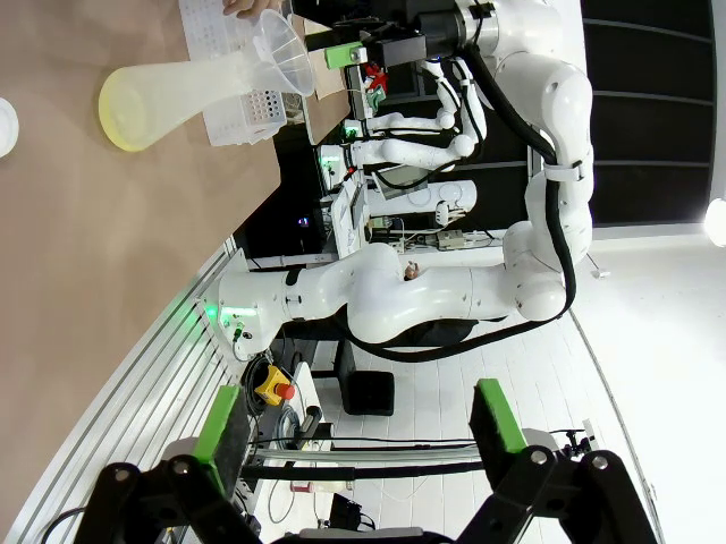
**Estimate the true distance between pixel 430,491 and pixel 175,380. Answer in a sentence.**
It's about 211.5 cm.

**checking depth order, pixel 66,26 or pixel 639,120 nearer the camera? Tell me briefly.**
Closer: pixel 66,26

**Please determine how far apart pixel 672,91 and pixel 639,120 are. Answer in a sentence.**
The distance is about 69.7 cm.

